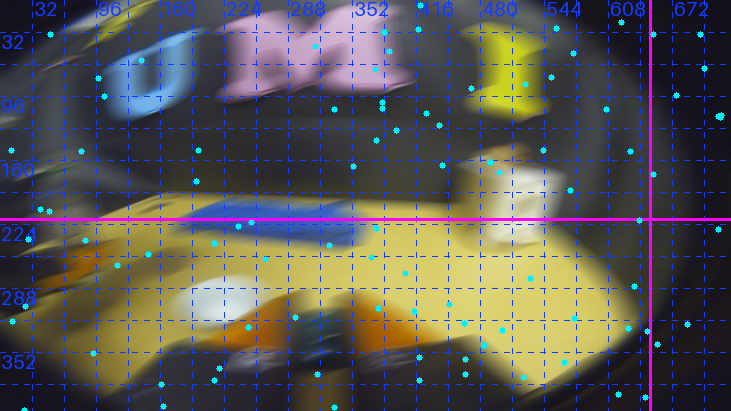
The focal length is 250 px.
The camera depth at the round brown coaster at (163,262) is 293 millimetres.
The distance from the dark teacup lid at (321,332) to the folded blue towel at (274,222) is 375 millimetres.
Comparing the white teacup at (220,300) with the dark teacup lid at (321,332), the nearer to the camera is the dark teacup lid.
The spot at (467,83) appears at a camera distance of 446 millimetres.
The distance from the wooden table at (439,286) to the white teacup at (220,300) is 278 millimetres.
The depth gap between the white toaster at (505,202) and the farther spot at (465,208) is 165 millimetres.
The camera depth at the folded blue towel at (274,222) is 445 millimetres.
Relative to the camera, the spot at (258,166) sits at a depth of 549 millimetres.
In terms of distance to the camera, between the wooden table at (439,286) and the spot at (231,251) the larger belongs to the spot at (231,251).
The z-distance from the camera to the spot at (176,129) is 466 millimetres.
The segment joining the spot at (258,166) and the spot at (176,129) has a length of 264 millimetres.
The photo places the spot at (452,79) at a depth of 444 millimetres.
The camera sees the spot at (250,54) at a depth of 401 millimetres.
